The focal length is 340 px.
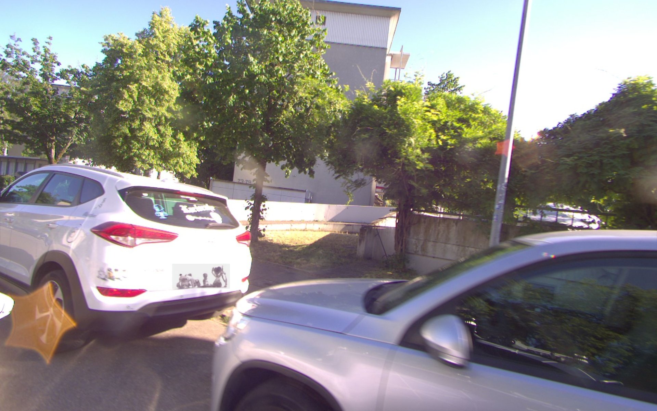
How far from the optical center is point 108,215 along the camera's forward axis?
2947 millimetres

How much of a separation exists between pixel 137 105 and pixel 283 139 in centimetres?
1082

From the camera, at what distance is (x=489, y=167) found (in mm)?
7449

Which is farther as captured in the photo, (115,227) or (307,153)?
(307,153)

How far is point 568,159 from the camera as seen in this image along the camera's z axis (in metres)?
6.59

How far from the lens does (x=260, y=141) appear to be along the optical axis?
30.3 feet

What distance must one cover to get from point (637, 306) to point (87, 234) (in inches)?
158

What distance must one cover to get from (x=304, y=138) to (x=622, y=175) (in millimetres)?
7118

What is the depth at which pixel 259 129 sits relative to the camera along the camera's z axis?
30.1 ft

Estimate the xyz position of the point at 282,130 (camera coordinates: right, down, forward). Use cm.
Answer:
(-135, -228, 951)

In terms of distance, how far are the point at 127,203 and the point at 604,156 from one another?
290 inches

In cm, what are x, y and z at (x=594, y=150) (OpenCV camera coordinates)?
(489, -113, 622)

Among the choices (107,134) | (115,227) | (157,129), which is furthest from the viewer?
(157,129)

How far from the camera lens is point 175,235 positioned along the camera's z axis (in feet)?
9.88

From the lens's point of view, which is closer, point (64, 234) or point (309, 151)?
point (64, 234)

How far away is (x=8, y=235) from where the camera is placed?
3.55 m

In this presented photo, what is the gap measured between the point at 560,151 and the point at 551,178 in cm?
55

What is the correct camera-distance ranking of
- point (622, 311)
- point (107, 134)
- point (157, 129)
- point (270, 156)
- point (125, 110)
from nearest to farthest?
point (622, 311) < point (270, 156) < point (125, 110) < point (107, 134) < point (157, 129)

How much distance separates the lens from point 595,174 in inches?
237

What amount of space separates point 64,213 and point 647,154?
844cm

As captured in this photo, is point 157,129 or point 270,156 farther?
point 157,129

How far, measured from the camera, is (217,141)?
32.6ft

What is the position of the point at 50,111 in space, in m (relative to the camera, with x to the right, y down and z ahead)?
(-19.36, -6.87, 23.41)
